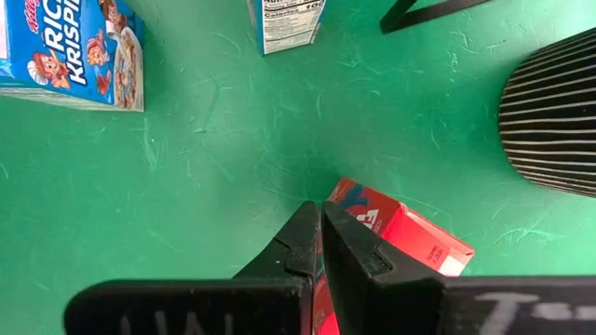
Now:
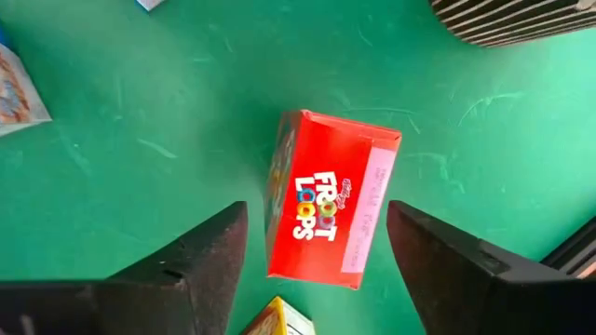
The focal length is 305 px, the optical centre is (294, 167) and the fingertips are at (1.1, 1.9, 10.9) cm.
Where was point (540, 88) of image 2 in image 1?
[574, 238]
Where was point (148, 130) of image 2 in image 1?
[220, 151]
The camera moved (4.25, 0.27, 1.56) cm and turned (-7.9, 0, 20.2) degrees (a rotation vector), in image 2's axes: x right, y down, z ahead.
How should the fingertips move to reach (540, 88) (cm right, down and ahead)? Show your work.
Same point in image 1: (574, 238)
Lens distortion: small
Without the rotation = (574, 238) rotated by (7.9, 0, -20.2) degrees = (574, 96)
Parallax in x = 574 - 540 = 34 px
Pixels from centre = 574 - 294 = 280 px
Depth = (focal length * move right - pixels from centre * move ahead) / parallax = (305 * 4.25 - 280 * 1.56) / 34 = (1296.25 - 436.8) / 34 = 859.45 / 34 = 25.3 cm
Right of the camera ≈ 20.7 cm
Down from the camera ≈ -6.6 cm
From the fingertips = (right, down, depth) - fingertips = (20.7, -6.6, 25.3) - (1.1, 1.9, 10.9) = (19.6, -8.5, 14.4) cm
If I closed now, would that point be between the fingertips? no
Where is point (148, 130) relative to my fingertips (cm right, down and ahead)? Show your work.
Same point in image 1: (220, 151)
Lens distortion: small
Without the rotation = (220, 151) rotated by (7.9, 0, -20.2) degrees = (211, 136)
Parallax in x = 211 - 148 = 63 px
Pixels from centre = 211 - 294 = -83 px
Depth = (focal length * move right - pixels from centre * move ahead) / parallax = (305 * 4.25 - (-83) * 1.56) / 63 = (1296.25 - (-129.48)) / 63 = 1425.73 / 63 = 22.6 cm
Right of the camera = (x - centre x) * depth / focal length = (148 - 294) * 22.6 / 305 = -10.8 cm
Down from the camera = (y - centre y) * depth / focal length = (130 - 167) * 22.6 / 305 = -2.7 cm
From the fingertips = (right, down, depth) - fingertips = (-10.8, -2.7, 22.6) - (1.1, 1.9, 10.9) = (-11.9, -4.6, 11.7) cm
If I closed now, would that point be between the fingertips? no
